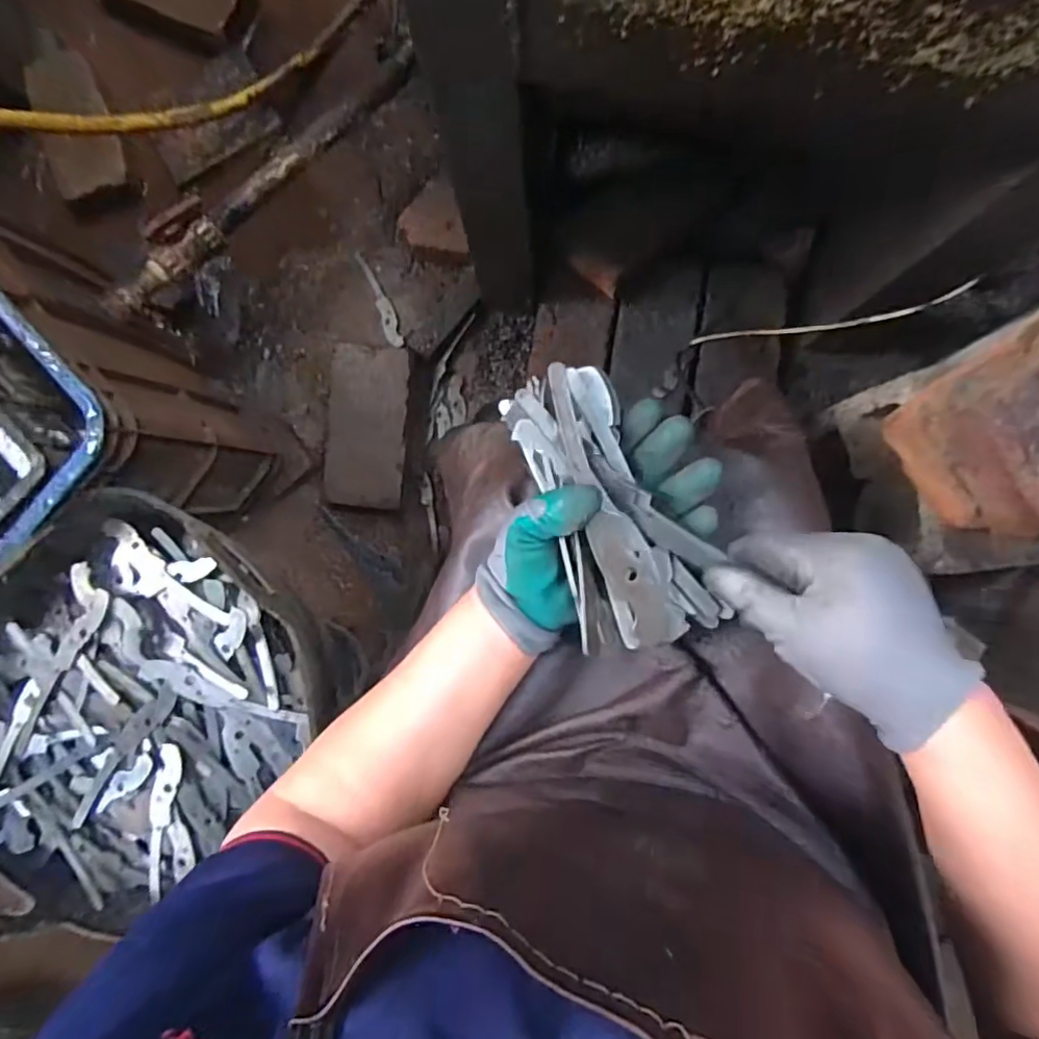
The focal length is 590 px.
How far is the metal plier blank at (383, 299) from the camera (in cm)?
93.1
